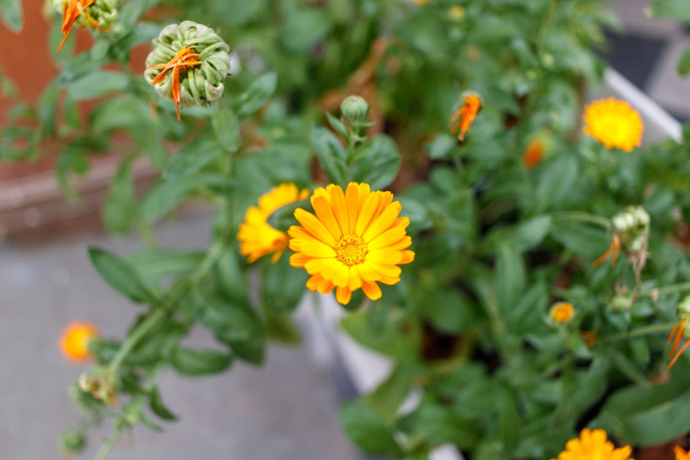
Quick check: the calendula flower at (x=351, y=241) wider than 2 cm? Yes.
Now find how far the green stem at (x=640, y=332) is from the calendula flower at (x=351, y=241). It's about 15 cm.
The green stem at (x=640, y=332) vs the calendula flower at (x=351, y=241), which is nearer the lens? I'd say the calendula flower.
